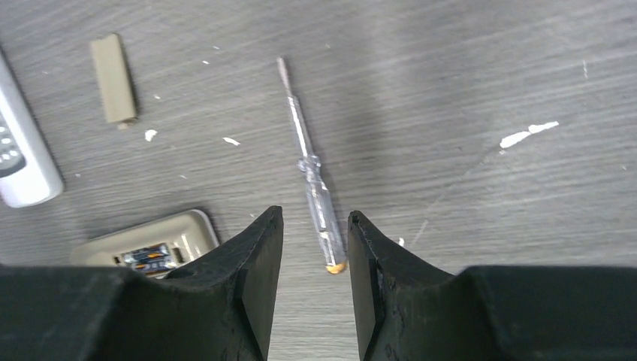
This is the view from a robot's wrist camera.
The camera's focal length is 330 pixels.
the white remote left/right of gripper: Left
remaining end effector advance to the white remote: 2.9 inches
